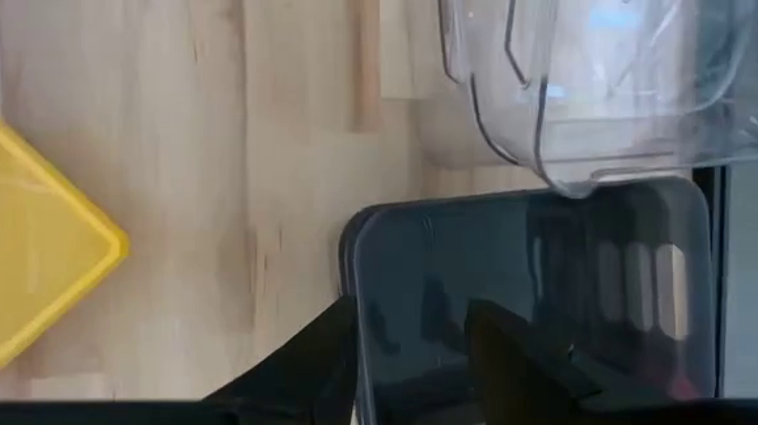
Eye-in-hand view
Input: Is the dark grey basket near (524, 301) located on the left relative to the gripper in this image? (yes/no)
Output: No
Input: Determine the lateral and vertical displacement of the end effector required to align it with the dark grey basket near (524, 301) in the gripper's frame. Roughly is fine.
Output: 10 cm right, 10 cm down
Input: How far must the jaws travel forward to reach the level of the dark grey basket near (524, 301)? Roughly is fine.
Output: 19 cm
